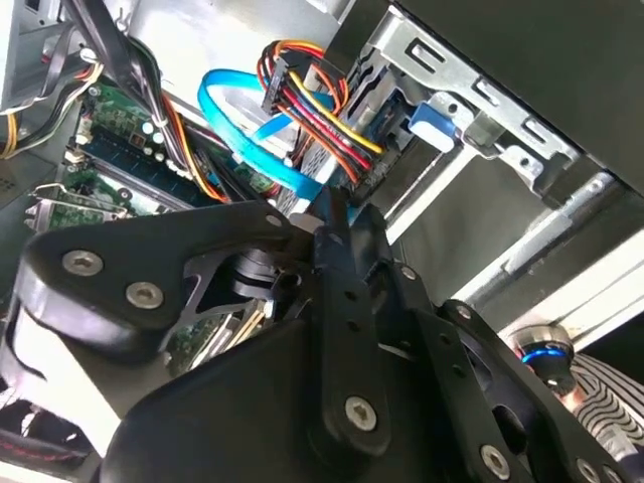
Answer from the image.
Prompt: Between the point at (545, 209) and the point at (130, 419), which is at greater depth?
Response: point at (545, 209)

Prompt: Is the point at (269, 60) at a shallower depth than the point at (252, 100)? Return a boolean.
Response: True

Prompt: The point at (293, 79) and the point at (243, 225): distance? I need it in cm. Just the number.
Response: 6.9

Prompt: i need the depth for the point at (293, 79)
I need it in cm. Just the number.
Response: 14.4

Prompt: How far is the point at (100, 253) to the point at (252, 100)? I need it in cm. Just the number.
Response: 24.8

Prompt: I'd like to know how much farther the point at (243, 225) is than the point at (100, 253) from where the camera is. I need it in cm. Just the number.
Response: 2.9

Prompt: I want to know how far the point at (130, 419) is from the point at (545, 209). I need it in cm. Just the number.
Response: 15.7

